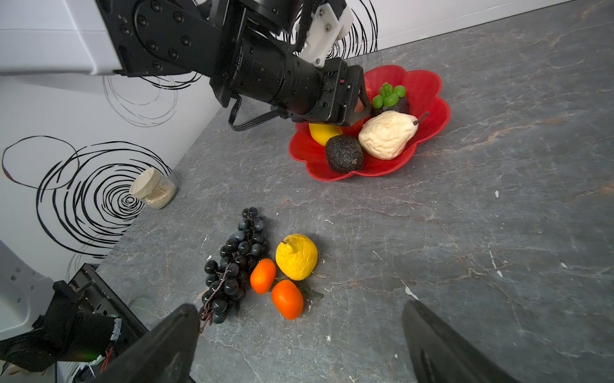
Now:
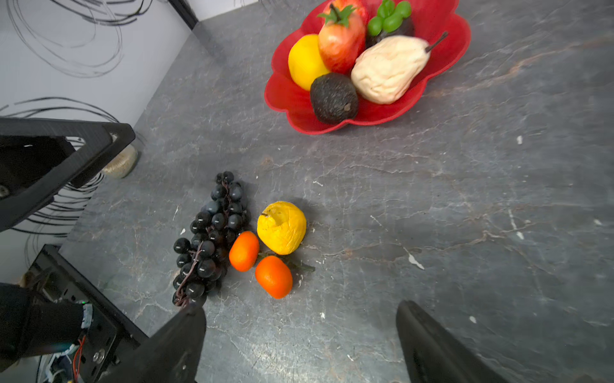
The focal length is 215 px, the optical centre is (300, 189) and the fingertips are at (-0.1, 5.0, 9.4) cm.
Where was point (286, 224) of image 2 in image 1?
[300, 252]
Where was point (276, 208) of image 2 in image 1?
[293, 239]
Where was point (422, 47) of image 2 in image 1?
[411, 121]
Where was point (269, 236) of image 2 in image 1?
[285, 262]
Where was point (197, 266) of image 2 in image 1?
[224, 284]
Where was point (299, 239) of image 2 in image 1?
[311, 267]
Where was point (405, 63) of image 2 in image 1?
[399, 131]
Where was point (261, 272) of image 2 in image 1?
[277, 293]
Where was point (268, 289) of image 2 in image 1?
[282, 308]
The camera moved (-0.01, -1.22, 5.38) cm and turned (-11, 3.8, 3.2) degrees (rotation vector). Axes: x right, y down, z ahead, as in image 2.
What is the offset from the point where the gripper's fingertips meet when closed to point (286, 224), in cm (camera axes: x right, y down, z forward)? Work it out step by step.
Same point in image 1: (300, 252)
Lens distortion: small, but non-square pixels can throw off triangulation
Estimated depth ≈ 22.6 cm
Right of the camera ≈ -1.5 cm
Down from the camera ≈ 3.4 cm
From the fingertips = (right, down, depth) - fingertips = (-1.5, 3.4, 22.6) - (-0.1, 5.0, 9.4) = (-1.4, -1.6, 13.2) cm
If I closed now, would that point be between the fingertips? no
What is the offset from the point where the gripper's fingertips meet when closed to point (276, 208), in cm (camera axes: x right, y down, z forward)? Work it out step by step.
Same point in image 1: (293, 239)
Lens distortion: small, but non-square pixels can throw off triangulation
Estimated depth ≈ 23.0 cm
Right of the camera = (x - centre x) * depth / focal length = (276 - 300) * 23.0 / 215 = -2.6 cm
Down from the camera = (y - centre y) * depth / focal length = (208 - 189) * 23.0 / 215 = 2.0 cm
From the fingertips = (right, down, depth) - fingertips = (-2.6, 2.0, 23.0) - (-0.1, 5.0, 9.4) = (-2.5, -3.0, 13.6) cm
If I closed now, would that point be between the fingertips? no
